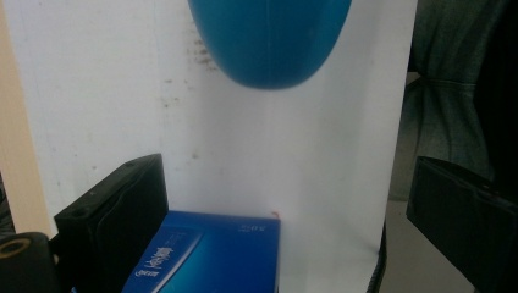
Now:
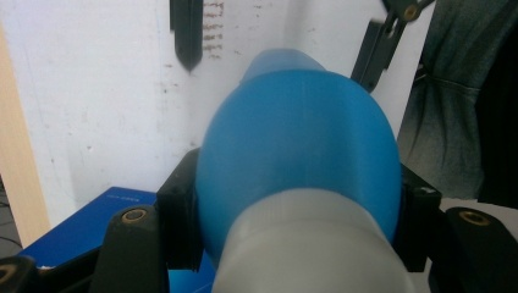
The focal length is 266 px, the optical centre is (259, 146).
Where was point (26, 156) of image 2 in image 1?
[33, 182]
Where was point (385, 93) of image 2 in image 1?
[380, 90]
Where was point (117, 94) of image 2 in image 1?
[121, 112]
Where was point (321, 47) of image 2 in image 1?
hidden
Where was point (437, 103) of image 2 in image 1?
[436, 102]
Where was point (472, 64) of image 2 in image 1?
[463, 61]
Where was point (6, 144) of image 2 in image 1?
[15, 171]
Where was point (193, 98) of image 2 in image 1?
[193, 110]
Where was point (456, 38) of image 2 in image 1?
[444, 38]
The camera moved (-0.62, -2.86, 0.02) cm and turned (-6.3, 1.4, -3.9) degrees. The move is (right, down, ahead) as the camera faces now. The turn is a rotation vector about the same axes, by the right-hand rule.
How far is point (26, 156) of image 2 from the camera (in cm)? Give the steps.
Same point in image 1: (33, 182)
Lens distortion: small
Corrected for the turn = (33, 182) rotated by (6.3, -1.4, 3.9) degrees = (22, 137)
Shift in y = 137 − 156 = -19 px
Pixels from centre = 137 − 146 = -9 px
Depth = (focal length × move down − pixels from centre × move ahead) / shift = (266 × (-2.86) − (-9) × 0.02) / (-19) = (-760.76 − (-0.18)) / (-19) = -760.58 / (-19) = 40.0 cm
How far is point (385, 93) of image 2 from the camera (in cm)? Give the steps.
Same point in image 1: (380, 90)
Lens distortion: small
Corrected for the turn = (380, 90) rotated by (6.3, -1.4, 3.9) degrees = (380, 68)
Shift in y = 68 − 93 = -25 px
Pixels from centre = 68 − 146 = -78 px
Depth = (focal length × move down − pixels from centre × move ahead) / shift = (266 × (-2.86) − (-78) × 0.02) / (-25) = (-760.76 − (-1.56)) / (-25) = -759.2 / (-25) = 30.4 cm
